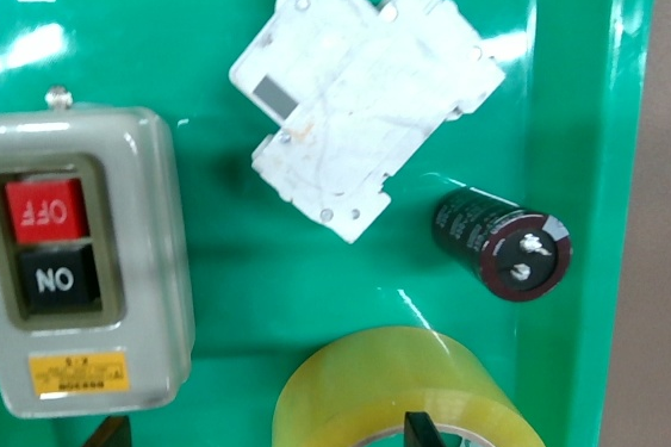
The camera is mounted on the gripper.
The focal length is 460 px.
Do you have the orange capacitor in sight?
no
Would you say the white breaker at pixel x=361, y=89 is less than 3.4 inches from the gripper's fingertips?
no
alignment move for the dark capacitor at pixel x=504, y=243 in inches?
right by 2.9 inches and up by 2.6 inches
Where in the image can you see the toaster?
not in view
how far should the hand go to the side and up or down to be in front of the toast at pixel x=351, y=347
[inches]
not in the image
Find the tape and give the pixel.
x=390, y=374
